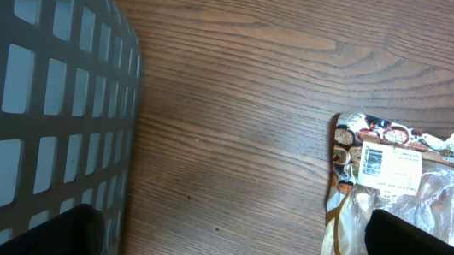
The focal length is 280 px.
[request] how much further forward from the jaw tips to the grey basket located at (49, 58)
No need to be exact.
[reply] 54 mm.
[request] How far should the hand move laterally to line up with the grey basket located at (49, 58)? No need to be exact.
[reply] That's 82 mm to the left.
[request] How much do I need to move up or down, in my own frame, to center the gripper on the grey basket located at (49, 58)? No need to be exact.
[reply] The grey basket located at (49, 58) is 44 mm up.
